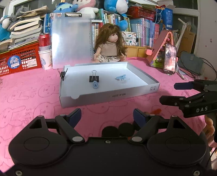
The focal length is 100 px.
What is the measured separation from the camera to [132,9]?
605mm

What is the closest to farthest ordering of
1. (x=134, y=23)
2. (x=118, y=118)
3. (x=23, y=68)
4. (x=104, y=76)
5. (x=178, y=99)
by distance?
(x=178, y=99) < (x=118, y=118) < (x=104, y=76) < (x=23, y=68) < (x=134, y=23)

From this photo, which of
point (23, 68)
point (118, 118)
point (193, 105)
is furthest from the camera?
point (23, 68)

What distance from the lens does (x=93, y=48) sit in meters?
0.518

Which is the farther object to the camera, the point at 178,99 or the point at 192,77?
the point at 192,77

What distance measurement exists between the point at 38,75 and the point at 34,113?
0.259 meters

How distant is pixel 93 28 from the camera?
20.56 inches

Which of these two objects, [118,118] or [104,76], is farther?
[104,76]

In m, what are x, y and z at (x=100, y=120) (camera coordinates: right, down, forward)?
(-0.016, 0.075, 0.208)

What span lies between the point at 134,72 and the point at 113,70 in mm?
93

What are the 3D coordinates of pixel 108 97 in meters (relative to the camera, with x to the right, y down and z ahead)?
(0.001, 0.030, 0.252)

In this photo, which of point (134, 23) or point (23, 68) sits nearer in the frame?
point (23, 68)

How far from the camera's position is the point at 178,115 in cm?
22.3

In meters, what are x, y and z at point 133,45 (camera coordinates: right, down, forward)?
(0.181, -0.276, 0.654)

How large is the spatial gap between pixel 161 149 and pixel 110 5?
2.401 feet

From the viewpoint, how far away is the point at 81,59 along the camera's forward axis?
497 mm

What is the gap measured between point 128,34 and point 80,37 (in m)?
0.327

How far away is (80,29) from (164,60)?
0.487 m

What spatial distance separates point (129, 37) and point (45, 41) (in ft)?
1.703

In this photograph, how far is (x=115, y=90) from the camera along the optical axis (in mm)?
248

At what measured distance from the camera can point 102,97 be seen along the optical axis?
24.6cm

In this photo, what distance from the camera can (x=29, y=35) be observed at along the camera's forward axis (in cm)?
35.2

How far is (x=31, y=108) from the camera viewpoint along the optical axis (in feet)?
0.675
